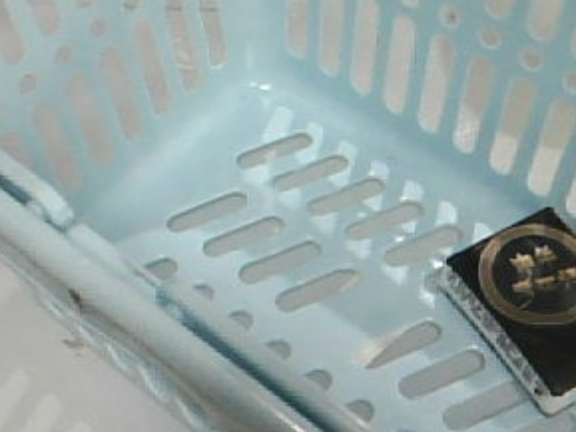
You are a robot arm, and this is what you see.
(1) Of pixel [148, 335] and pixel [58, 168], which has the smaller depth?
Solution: pixel [148, 335]
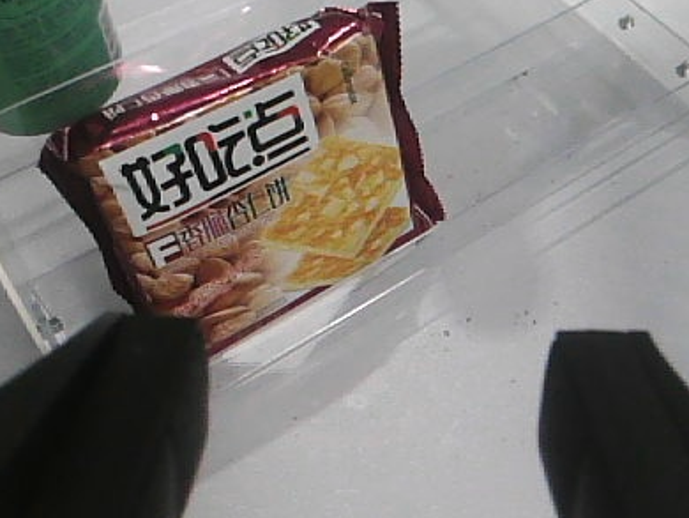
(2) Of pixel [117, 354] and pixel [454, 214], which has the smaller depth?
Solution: pixel [117, 354]
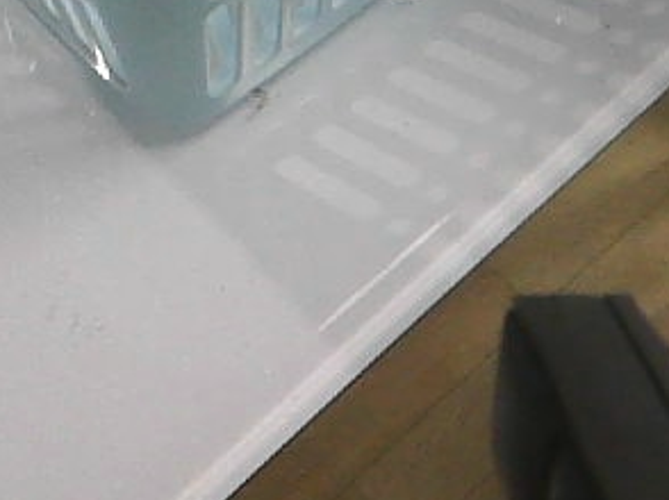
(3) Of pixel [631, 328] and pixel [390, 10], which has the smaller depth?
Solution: pixel [631, 328]
